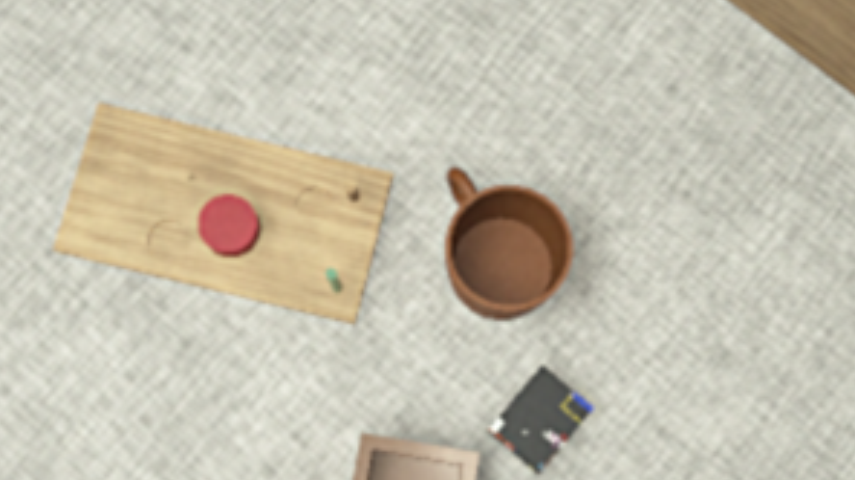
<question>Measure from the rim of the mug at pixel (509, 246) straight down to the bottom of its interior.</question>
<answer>63 mm</answer>
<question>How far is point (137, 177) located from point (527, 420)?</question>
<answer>310 mm</answer>
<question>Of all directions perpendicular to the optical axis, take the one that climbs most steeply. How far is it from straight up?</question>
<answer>77°</answer>
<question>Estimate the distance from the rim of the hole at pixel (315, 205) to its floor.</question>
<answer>3 mm</answer>
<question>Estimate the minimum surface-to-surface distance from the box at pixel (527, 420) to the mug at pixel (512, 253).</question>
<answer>34 mm</answer>
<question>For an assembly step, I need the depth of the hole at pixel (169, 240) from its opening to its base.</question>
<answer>4 mm</answer>
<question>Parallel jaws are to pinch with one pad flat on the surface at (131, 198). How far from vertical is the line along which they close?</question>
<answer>0°</answer>
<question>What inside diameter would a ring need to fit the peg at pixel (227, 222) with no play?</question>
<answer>40 mm</answer>
